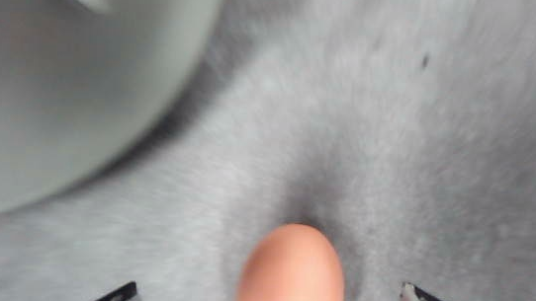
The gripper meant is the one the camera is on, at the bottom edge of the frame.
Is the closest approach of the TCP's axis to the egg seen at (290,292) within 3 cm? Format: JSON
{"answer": true}
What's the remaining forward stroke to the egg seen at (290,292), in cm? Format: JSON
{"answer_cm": 2.3}
